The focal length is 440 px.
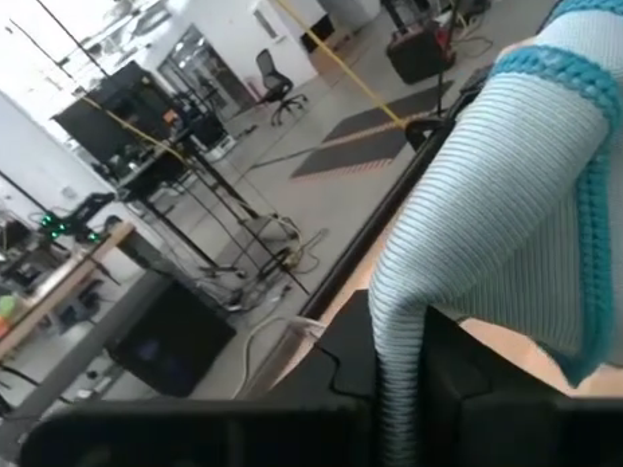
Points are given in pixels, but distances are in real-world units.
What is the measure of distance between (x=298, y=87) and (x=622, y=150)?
628.5 cm

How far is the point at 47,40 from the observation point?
4054mm

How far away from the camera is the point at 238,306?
2.814 metres

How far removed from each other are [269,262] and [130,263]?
0.856 meters

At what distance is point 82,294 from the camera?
332.1cm

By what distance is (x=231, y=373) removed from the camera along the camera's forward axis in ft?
7.541

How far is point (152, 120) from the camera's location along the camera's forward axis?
2777 millimetres

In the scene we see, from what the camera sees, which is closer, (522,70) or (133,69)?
(522,70)

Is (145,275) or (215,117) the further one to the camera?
(215,117)

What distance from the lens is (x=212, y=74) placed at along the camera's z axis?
18.232 ft

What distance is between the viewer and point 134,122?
2.715m

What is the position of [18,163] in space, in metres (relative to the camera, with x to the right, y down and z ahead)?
(-2.462, -0.593, 3.842)

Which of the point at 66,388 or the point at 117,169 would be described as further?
the point at 117,169

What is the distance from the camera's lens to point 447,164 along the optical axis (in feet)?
0.281

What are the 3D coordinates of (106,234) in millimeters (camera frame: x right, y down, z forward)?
(-1172, 5, 2593)

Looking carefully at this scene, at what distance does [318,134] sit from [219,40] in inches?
82.12

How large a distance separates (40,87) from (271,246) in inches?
104.52

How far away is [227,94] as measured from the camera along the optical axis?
565.9cm

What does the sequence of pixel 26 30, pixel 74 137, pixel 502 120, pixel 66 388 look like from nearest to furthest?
pixel 502 120, pixel 66 388, pixel 74 137, pixel 26 30

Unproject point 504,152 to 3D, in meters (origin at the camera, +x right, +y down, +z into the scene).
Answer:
(0.037, -0.016, 0.081)

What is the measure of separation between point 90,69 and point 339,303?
4582mm

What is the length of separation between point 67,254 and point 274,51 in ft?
13.329

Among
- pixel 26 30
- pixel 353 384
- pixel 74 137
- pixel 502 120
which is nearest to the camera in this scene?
pixel 353 384
